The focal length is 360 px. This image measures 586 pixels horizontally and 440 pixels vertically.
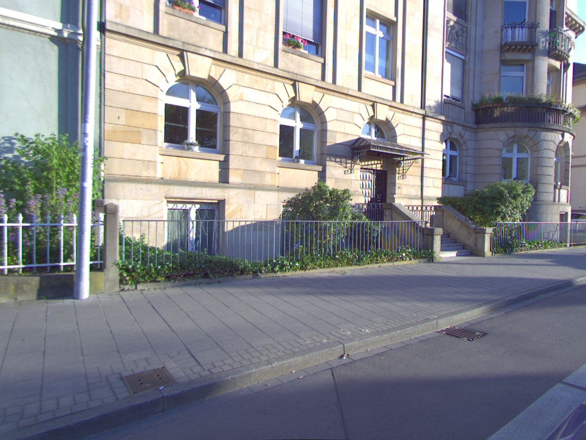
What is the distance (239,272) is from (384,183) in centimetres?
932

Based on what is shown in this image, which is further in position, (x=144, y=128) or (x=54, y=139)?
(x=144, y=128)

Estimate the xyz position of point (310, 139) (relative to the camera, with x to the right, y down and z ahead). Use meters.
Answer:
(0.68, -3.05, 14.27)

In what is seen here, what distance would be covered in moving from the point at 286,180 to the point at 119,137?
4.93m

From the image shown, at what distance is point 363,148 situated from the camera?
12584 millimetres

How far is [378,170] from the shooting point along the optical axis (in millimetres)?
14391

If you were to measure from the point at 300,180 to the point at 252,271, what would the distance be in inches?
221

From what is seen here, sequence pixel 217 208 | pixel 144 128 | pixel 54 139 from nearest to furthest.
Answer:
pixel 54 139 < pixel 144 128 < pixel 217 208

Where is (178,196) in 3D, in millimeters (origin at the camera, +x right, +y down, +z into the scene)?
(-3044, -606, 9838)

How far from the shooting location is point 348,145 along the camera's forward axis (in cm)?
1302

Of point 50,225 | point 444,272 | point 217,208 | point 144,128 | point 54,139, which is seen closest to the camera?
point 50,225

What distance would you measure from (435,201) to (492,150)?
13.9ft

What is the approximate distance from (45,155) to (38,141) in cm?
133

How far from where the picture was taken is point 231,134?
10.7 metres

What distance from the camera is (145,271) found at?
601 cm

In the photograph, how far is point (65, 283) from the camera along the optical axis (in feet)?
17.7

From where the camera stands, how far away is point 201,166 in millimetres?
10335

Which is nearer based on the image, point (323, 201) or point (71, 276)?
point (71, 276)

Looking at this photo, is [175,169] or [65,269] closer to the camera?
[65,269]

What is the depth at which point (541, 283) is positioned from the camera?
7546 mm

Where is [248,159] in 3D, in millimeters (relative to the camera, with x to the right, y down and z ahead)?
(-1312, -1753, 10938)

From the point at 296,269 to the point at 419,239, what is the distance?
476cm

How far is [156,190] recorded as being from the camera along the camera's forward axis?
953cm
